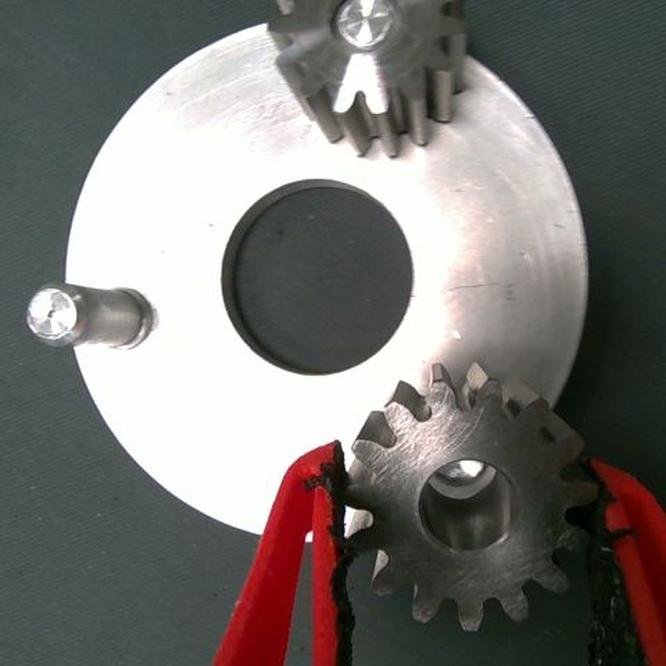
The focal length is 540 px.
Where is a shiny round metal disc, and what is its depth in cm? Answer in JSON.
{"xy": [215, 419], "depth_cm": 13.8}
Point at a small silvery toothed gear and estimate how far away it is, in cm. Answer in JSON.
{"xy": [369, 65], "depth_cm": 10.5}
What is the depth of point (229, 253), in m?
0.140
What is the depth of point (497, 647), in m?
0.139
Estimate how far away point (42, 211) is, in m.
0.146
